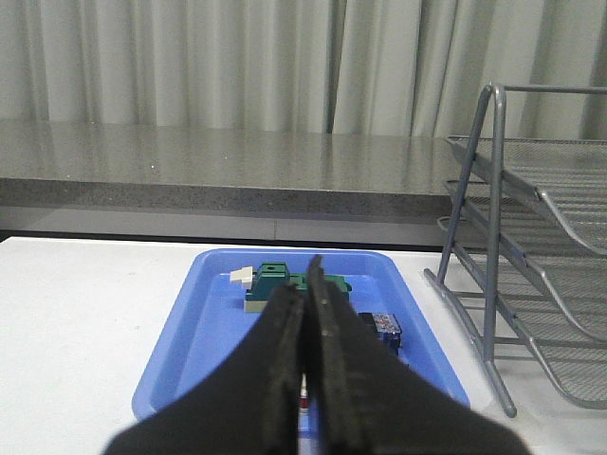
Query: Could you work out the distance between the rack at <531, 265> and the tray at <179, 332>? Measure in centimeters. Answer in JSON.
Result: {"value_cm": 32.3}
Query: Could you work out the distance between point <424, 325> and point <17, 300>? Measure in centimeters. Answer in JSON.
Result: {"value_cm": 46.3}
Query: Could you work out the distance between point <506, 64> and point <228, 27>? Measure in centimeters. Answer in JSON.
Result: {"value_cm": 74.2}
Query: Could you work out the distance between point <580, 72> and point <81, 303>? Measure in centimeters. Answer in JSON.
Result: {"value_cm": 130.9}
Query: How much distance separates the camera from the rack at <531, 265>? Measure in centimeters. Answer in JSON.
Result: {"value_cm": 37.6}
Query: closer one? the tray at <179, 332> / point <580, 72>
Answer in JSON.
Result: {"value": "tray at <179, 332>"}
